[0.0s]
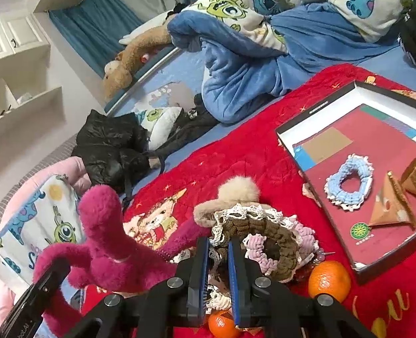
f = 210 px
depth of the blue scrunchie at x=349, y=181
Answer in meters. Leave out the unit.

0.207

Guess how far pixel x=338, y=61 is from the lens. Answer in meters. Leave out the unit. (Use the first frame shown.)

0.526

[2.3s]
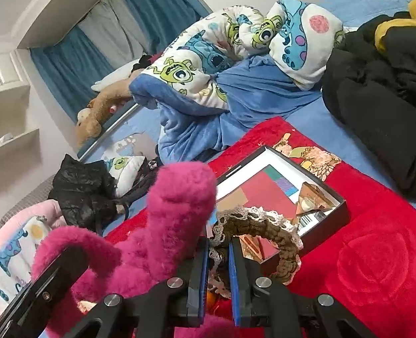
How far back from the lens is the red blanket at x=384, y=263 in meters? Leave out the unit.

0.134

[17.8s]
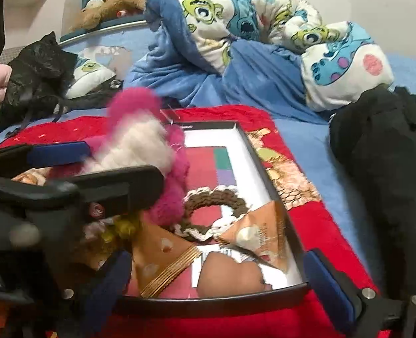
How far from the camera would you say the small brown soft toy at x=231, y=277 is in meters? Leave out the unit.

0.105

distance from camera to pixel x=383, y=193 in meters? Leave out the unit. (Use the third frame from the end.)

0.129

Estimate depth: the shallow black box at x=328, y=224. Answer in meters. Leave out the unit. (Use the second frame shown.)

0.210

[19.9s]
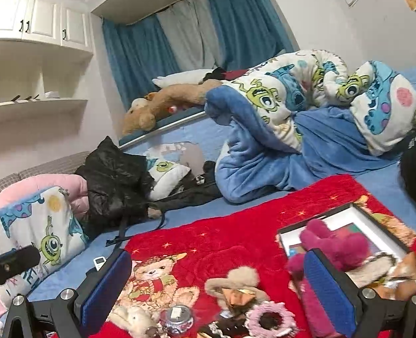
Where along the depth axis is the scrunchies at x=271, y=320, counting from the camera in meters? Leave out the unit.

0.227

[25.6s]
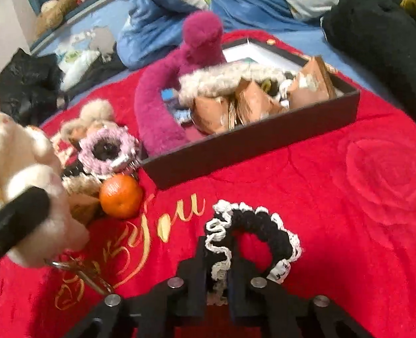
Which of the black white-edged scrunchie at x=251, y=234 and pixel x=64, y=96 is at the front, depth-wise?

black white-edged scrunchie at x=251, y=234

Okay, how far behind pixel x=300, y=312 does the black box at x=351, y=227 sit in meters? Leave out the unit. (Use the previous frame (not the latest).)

0.132

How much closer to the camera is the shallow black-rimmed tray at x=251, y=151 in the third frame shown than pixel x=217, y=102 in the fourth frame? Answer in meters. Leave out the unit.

0.607

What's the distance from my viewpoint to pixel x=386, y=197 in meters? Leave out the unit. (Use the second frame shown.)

0.190

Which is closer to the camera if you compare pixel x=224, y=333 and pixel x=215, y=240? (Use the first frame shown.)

pixel x=215, y=240

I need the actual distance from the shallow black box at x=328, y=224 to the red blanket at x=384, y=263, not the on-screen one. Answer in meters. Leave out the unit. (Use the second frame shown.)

0.089

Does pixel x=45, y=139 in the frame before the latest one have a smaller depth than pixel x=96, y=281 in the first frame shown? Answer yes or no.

No.

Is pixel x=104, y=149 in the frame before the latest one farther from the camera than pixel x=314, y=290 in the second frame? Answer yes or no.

Yes.

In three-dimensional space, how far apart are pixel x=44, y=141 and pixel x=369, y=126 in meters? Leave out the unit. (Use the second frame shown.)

2.112

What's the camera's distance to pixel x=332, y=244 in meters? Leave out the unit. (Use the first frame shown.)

0.169

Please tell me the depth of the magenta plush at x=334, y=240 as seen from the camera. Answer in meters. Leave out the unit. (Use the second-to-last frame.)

0.260

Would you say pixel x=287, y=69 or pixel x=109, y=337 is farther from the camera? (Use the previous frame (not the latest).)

pixel x=287, y=69

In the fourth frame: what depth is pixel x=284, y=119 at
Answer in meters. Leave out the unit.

0.843

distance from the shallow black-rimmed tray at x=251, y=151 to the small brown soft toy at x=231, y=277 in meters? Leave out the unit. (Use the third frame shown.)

0.186

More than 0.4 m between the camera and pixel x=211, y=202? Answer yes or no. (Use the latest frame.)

No.

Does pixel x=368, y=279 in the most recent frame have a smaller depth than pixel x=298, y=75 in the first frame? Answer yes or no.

Yes.

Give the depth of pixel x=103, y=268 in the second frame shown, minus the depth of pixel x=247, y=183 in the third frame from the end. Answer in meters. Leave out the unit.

-0.128

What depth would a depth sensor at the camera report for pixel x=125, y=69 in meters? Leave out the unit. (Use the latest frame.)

0.825

